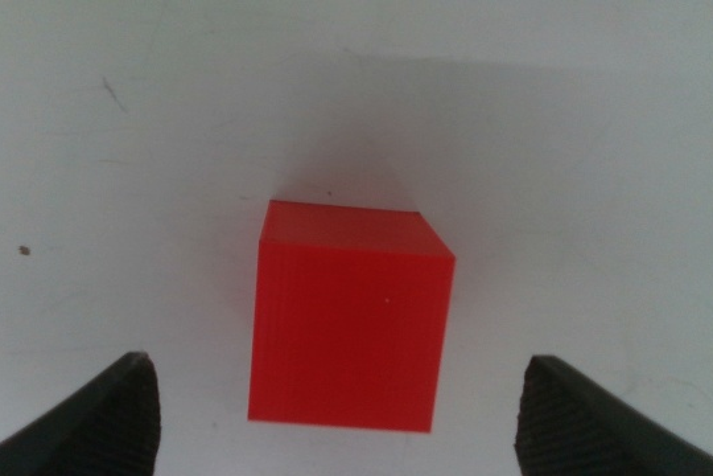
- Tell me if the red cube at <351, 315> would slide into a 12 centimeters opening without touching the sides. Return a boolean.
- true
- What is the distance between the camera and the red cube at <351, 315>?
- From the look of it, the red cube at <351, 315> is 14.7 centimeters from the camera.
